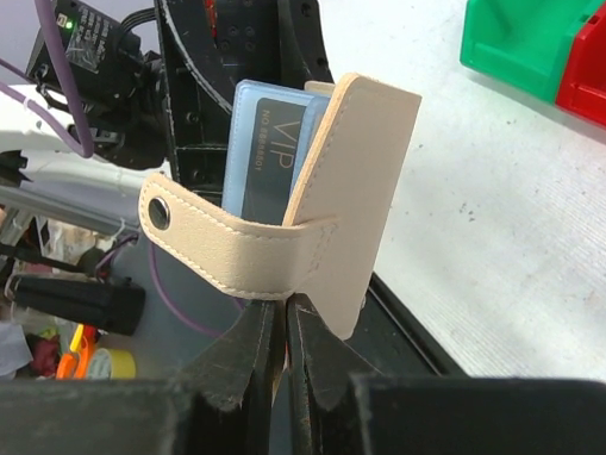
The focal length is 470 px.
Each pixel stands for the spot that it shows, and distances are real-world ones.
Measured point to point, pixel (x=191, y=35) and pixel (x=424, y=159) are 14.8 inches apart.
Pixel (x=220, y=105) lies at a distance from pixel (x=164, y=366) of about 23.8 inches.
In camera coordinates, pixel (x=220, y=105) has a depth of 8.6 inches.
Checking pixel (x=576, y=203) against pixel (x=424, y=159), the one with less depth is pixel (x=576, y=203).
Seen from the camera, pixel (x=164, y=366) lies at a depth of 28.6 inches.
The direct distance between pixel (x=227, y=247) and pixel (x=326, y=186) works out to 1.4 inches.
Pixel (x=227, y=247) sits 4.8 inches from the camera.
